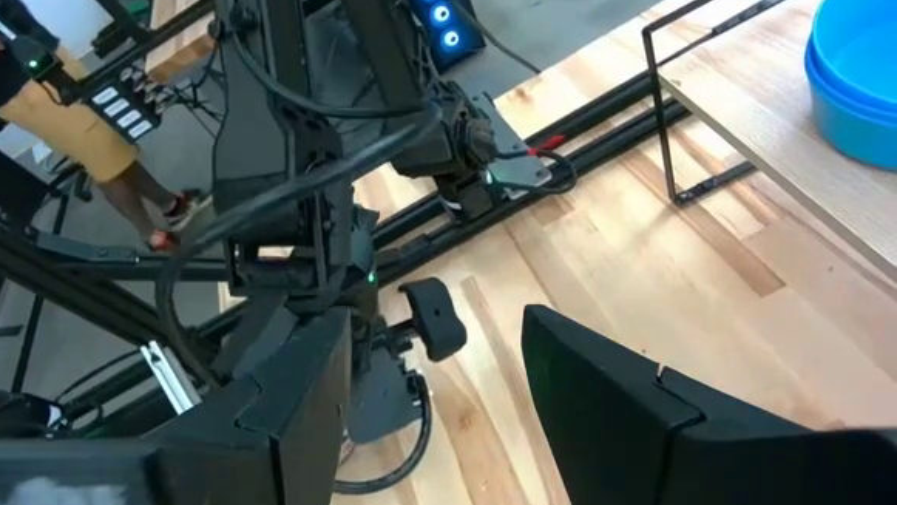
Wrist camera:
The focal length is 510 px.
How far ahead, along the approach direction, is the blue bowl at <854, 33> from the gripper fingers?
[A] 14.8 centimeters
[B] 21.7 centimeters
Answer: B
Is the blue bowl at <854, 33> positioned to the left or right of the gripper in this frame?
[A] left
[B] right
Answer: B
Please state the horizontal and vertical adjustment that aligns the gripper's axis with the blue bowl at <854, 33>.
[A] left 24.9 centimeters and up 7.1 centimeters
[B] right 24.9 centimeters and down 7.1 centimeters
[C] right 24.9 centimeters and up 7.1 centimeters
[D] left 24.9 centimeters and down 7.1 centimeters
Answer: C
